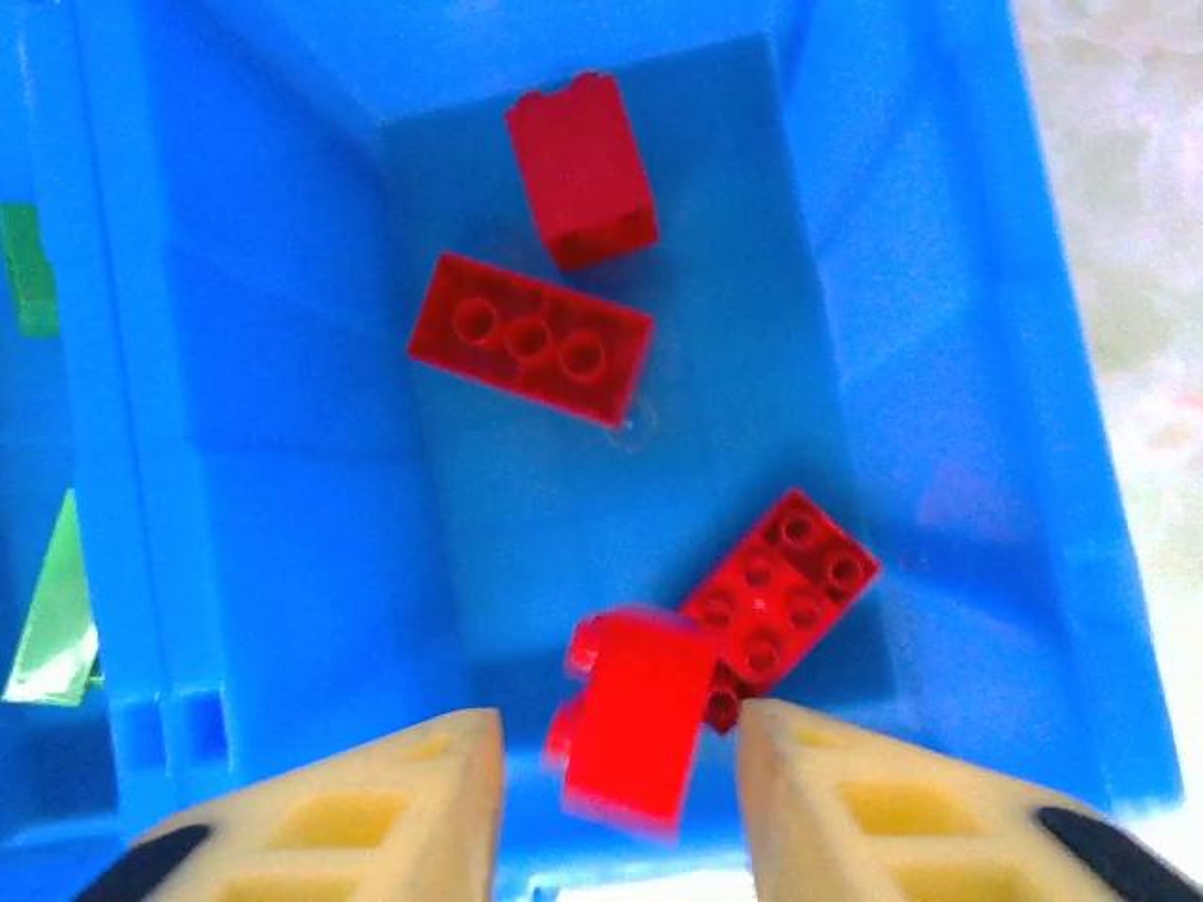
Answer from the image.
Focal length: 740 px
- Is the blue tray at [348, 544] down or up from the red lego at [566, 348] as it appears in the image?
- down
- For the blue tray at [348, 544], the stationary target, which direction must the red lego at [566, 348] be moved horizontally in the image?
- left
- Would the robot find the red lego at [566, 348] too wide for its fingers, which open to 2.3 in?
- no
